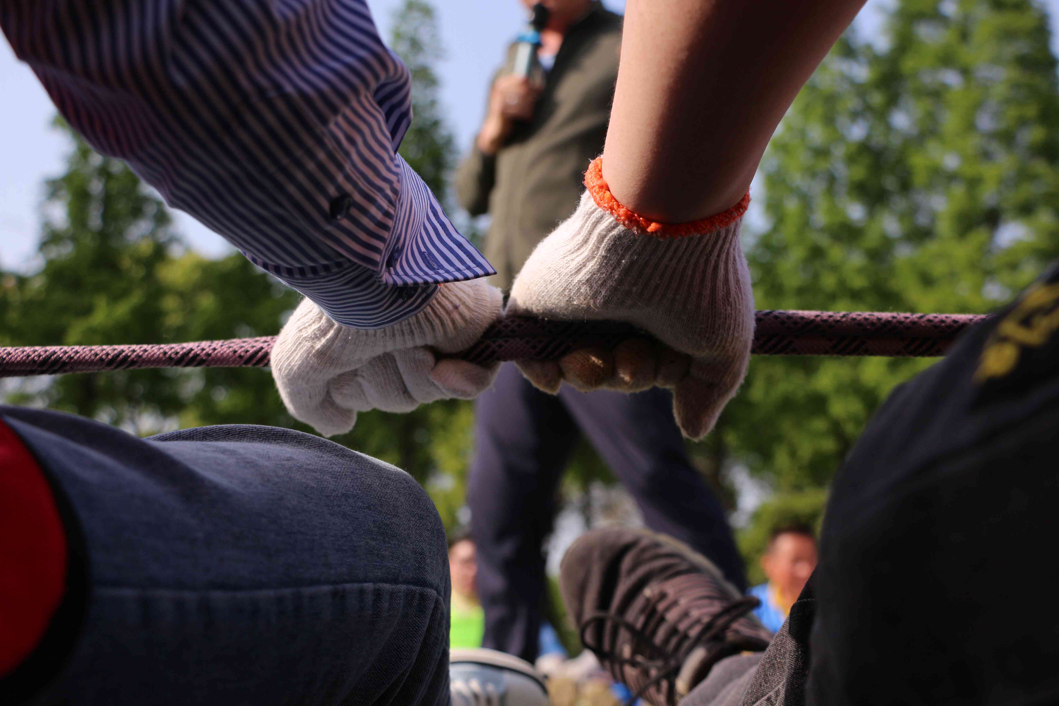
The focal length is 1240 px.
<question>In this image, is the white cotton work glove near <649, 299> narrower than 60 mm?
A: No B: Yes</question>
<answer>A</answer>
